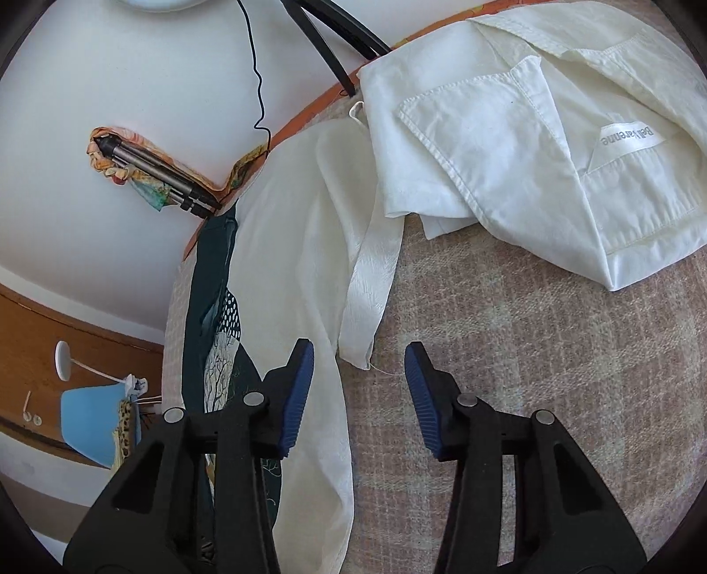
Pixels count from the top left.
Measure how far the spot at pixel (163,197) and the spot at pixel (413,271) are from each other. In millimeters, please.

about 516 millimeters

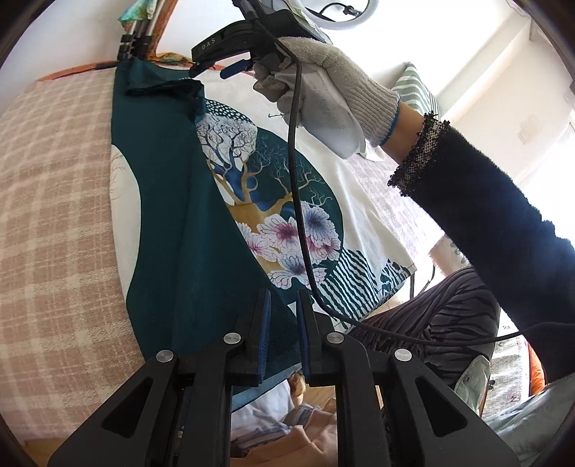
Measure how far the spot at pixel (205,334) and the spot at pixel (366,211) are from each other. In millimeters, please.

about 285 millimeters

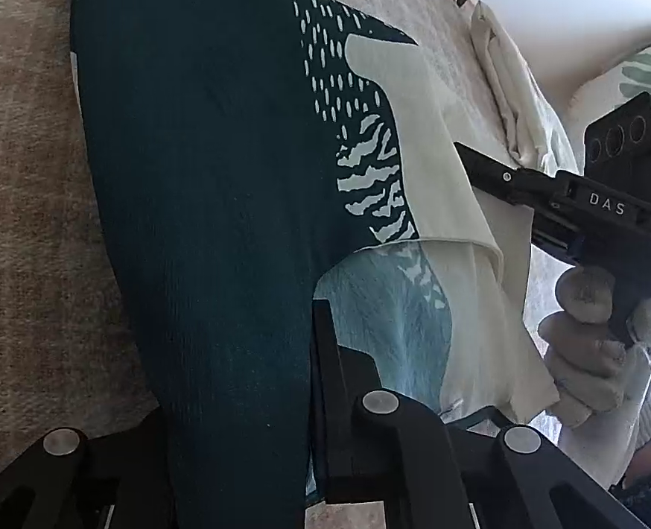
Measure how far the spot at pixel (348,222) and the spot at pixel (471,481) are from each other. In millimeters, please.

about 116 millimeters

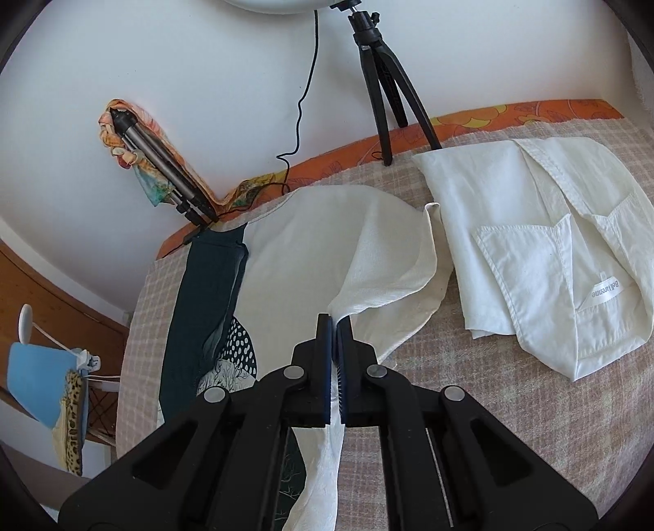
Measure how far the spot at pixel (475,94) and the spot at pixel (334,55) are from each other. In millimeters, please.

about 225 millimeters

